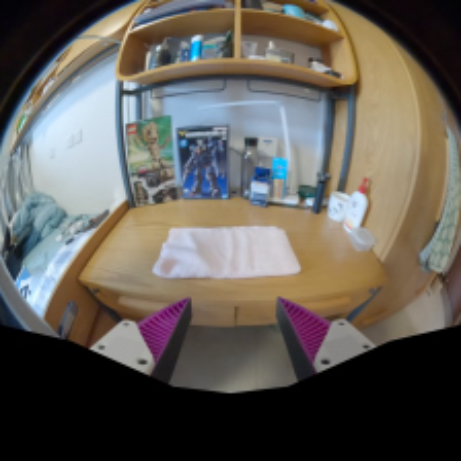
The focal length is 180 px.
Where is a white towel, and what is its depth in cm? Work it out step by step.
Location: (229, 252)
Endpoints: (161, 252), (293, 252)
Apparent span = 293 - 161 = 132 px
True span ~ 35.2 cm
Distance from the camera = focal length * true span / apparent span = 180 * 35.2 / 132 = 48.0 cm
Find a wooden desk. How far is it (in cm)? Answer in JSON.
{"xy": [124, 272], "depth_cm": 40.5}
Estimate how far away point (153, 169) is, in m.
0.66
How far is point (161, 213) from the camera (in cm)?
66.4
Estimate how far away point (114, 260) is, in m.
0.44
